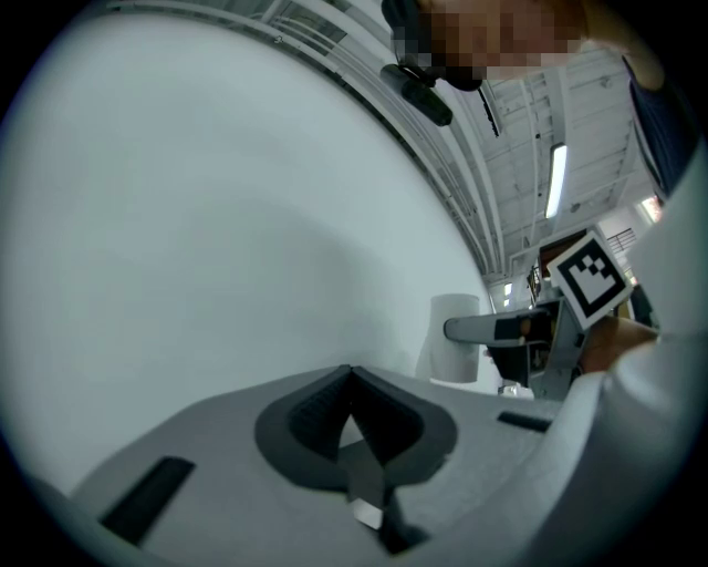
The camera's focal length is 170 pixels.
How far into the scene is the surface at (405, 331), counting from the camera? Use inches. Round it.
Its depth is about 11 in.
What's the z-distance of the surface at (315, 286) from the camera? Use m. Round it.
Its depth is about 0.18 m.
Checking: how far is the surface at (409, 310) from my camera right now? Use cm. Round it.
Maybe 31 cm.
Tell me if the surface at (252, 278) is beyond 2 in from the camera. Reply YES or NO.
YES
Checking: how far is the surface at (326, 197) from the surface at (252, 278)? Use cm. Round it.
Looks like 17 cm.
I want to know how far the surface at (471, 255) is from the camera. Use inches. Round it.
Around 85 in.
